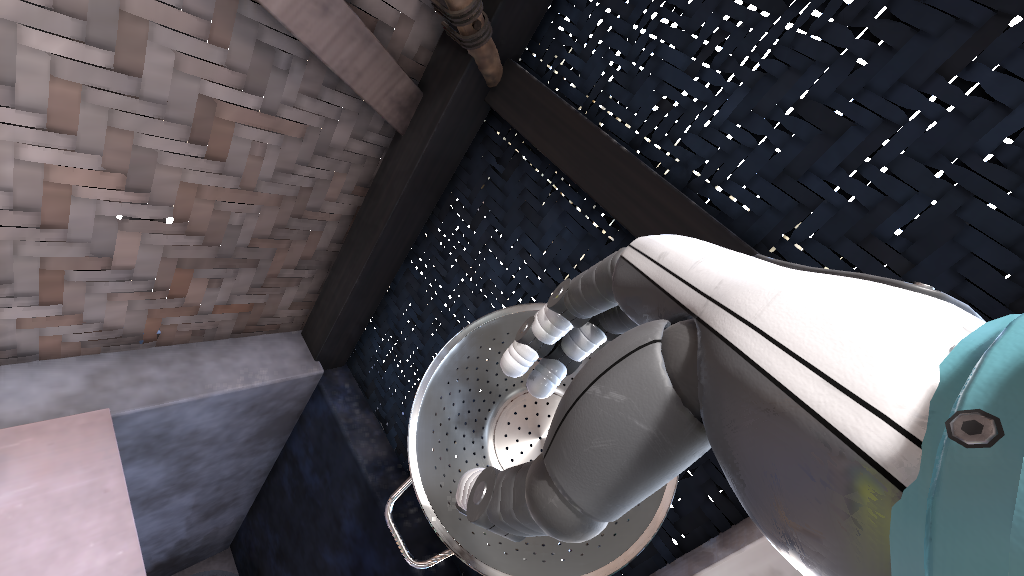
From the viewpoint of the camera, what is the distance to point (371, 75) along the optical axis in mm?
469

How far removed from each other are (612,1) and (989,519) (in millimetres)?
537

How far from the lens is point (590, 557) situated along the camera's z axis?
13.27 inches

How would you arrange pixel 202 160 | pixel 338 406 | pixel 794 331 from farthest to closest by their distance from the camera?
pixel 338 406 > pixel 202 160 > pixel 794 331

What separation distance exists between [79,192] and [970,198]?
0.77 m

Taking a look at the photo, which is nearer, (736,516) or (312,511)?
(736,516)

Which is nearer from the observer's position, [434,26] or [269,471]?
[434,26]

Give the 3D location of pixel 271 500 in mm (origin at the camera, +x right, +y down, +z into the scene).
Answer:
(-521, 460, 873)

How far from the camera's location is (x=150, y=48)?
357 mm

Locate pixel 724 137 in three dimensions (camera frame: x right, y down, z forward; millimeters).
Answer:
(204, -145, 387)

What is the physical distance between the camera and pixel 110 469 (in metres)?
0.43

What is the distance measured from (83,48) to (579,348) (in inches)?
18.48

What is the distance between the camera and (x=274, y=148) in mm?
486

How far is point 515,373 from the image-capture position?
186 millimetres

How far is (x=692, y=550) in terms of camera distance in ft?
1.37

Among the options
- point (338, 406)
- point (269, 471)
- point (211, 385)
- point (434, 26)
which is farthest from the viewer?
point (269, 471)

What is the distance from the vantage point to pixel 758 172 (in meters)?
0.37

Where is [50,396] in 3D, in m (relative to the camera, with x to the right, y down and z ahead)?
(-0.549, 0.129, 0.479)

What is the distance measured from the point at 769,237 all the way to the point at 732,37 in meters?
0.19

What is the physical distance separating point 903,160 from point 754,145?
105 mm

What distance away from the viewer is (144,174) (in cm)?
42.2

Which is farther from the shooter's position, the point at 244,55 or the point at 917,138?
the point at 244,55

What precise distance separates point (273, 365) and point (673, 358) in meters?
0.74
